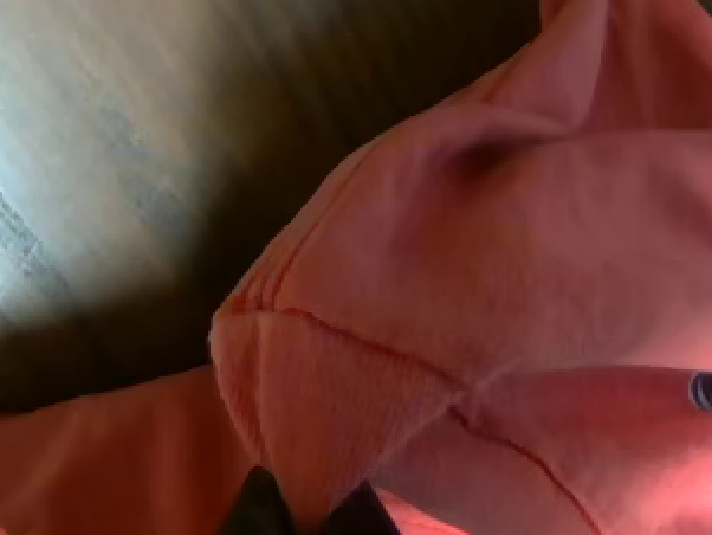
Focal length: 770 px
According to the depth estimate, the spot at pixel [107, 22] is 6.7 in from the camera.
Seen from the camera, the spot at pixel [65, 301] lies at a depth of 7.4 in.
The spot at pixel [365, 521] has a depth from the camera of 3.0 in.
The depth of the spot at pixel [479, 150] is 7.2 in.
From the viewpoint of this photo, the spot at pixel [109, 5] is 6.7 in away.
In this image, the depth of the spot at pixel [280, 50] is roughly 7.3 in.
